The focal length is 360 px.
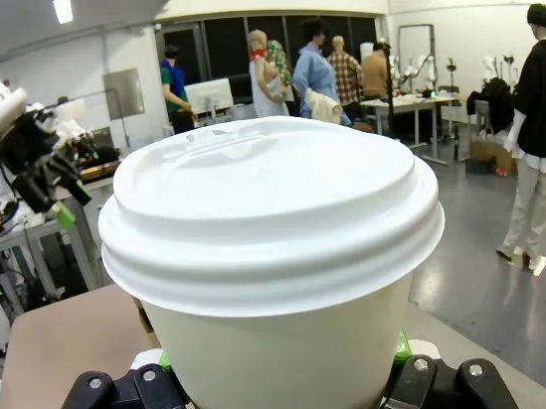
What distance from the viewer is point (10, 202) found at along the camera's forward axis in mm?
2223

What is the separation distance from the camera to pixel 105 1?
3749 mm

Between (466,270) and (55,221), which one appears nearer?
(55,221)

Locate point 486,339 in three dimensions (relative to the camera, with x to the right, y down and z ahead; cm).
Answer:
(113.9, 69.6, 159.1)

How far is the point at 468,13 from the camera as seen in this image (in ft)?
17.359

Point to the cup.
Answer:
(271, 275)

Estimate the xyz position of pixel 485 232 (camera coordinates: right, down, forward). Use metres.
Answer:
(1.740, 0.212, 2.605)

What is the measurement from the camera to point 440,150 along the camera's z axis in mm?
4938

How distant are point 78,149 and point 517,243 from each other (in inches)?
121.59

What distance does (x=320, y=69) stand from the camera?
9.160 ft

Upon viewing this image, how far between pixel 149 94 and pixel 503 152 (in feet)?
18.426

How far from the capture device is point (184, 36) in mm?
5955

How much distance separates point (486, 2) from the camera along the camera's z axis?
15.855 ft

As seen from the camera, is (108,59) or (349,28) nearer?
(108,59)

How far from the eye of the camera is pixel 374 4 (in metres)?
7.243

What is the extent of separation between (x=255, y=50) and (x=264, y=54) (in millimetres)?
89

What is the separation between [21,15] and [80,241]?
3092mm

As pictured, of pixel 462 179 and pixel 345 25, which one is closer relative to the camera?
pixel 462 179
